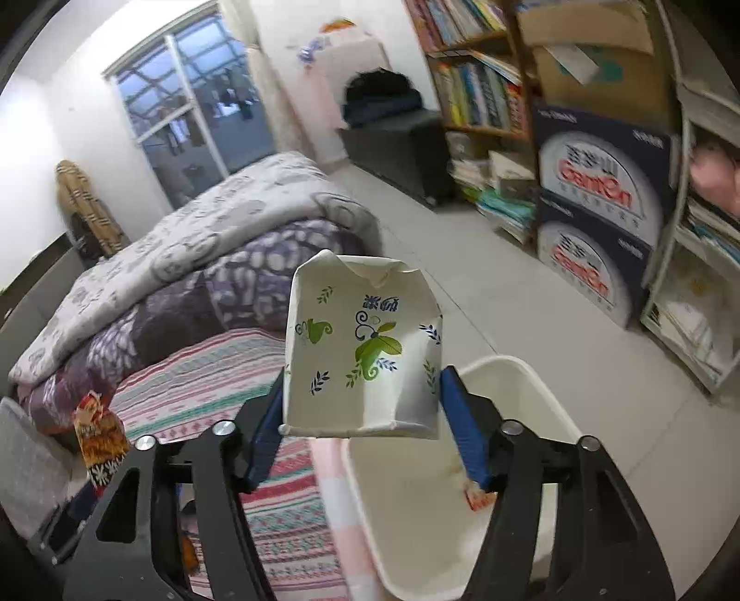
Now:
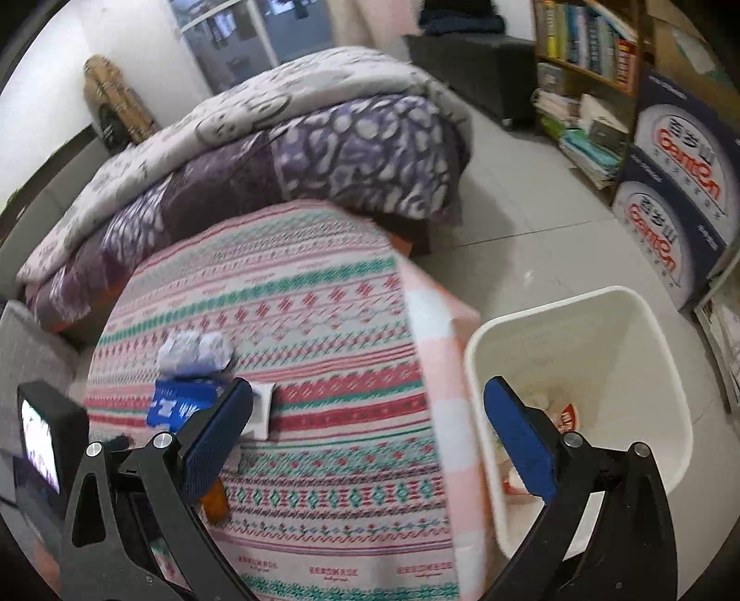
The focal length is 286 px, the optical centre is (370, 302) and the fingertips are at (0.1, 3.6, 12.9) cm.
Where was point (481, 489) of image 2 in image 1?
[363, 541]
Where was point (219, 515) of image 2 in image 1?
[191, 566]
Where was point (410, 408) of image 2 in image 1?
[304, 485]
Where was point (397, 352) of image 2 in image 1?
[296, 446]
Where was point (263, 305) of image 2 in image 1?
[210, 418]
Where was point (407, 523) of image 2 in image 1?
[311, 566]
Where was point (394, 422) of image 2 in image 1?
[294, 495]
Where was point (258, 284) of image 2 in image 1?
[206, 402]
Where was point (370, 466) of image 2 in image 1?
[281, 526]
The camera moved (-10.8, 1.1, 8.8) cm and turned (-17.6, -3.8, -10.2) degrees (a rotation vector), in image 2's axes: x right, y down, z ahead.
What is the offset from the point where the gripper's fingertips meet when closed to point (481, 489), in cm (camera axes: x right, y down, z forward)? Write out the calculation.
Match in image 1: (363, 541)
Lens distortion: too large to triangulate
Depth ≈ 16.7 cm
Right of the camera ≈ 8.3 cm
Down from the camera ≈ 13.9 cm
From the fingertips = (right, down, depth) − fingertips = (8.3, 13.9, 16.7) − (0.1, 3.6, 12.9) = (8.2, 10.3, 3.8) cm
If I closed now, would that point be between the fingertips? no
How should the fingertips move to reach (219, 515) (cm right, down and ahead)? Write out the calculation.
Match in image 1: (191, 566)
Lens distortion: too large to triangulate
Depth ≈ 17.6 cm
Right of the camera ≈ -13.7 cm
Down from the camera ≈ 19.3 cm
From the fingertips = (right, down, depth) − fingertips = (-13.7, 19.3, 17.6) − (0.1, 3.6, 12.9) = (-13.8, 15.7, 4.7) cm
If I closed now, would that point be between the fingertips? no
